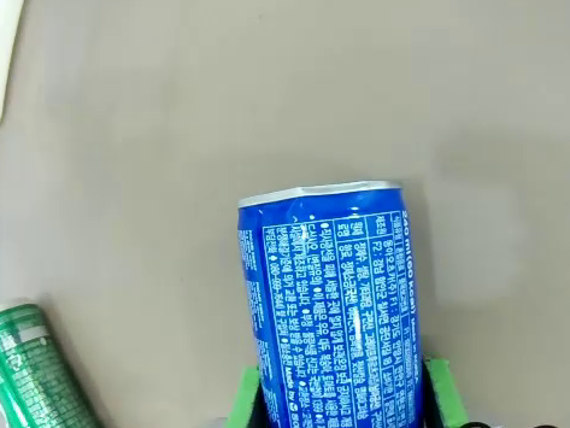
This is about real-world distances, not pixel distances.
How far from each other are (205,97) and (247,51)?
27 millimetres

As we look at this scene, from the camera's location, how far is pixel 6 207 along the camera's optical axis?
274mm

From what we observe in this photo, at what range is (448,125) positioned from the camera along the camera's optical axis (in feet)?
0.45

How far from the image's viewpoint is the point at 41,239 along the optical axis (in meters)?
0.25

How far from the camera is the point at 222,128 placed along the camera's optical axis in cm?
17.7

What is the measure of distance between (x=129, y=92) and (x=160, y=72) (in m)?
0.02

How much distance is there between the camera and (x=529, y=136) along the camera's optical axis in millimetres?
124

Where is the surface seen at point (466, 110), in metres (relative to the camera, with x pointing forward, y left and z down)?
(0.133, -0.059, -0.035)

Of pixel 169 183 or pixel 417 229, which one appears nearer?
pixel 417 229

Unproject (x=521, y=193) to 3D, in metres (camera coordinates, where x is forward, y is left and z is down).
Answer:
(0.127, -0.075, -0.008)

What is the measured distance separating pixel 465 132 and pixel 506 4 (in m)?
0.05

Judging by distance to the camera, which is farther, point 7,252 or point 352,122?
point 7,252

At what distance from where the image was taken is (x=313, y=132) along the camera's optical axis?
15.8 cm

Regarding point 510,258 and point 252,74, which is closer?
point 510,258

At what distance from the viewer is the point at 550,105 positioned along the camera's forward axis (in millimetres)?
120

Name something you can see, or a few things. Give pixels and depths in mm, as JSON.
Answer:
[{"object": "blue can", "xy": [333, 324], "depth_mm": 104}]

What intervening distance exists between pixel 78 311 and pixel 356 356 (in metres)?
0.20

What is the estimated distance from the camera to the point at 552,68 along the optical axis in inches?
4.65
